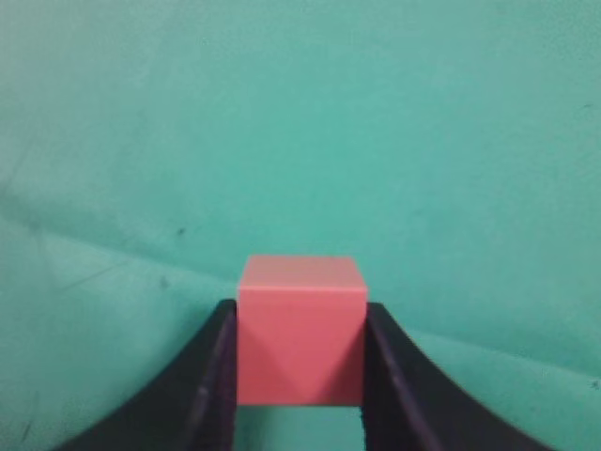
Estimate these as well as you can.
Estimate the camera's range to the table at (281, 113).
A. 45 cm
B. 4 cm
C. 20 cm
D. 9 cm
C
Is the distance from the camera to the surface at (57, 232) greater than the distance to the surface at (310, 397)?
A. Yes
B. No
A
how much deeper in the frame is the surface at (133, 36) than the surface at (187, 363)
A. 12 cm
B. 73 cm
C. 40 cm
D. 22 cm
A
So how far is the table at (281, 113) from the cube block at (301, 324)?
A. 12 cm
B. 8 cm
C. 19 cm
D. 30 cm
A
